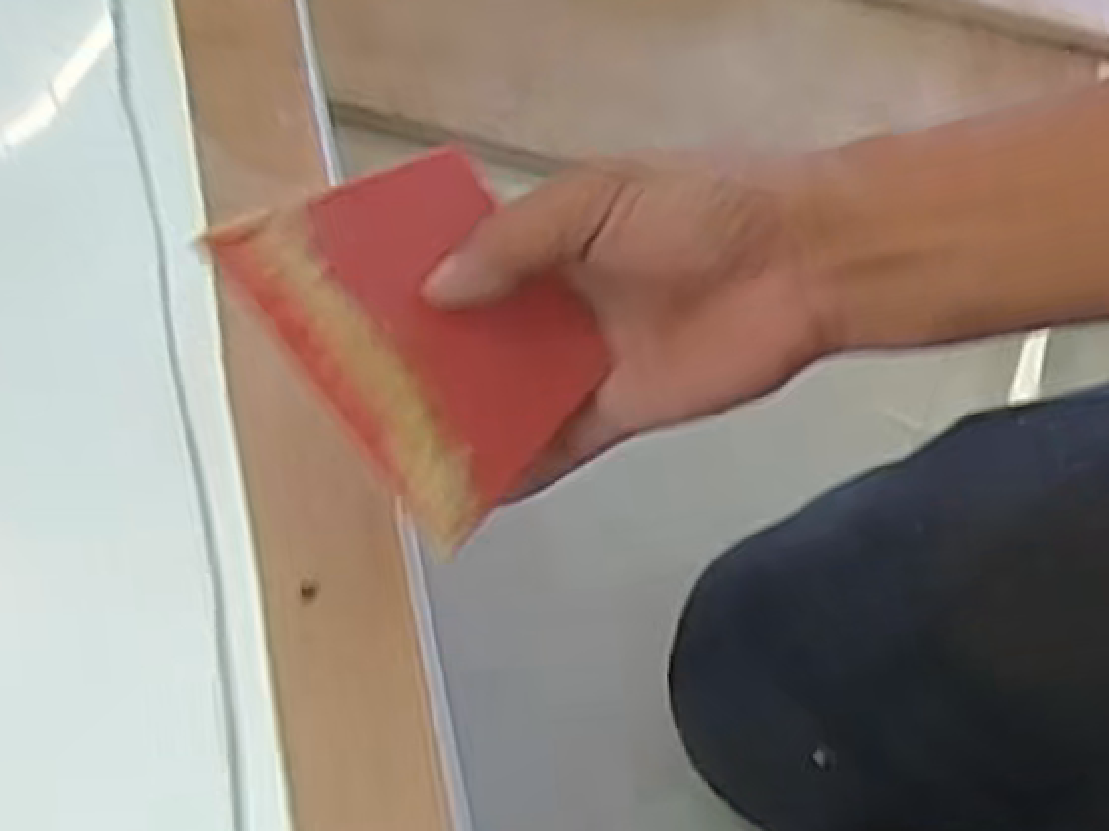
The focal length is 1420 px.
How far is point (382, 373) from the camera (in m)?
0.425
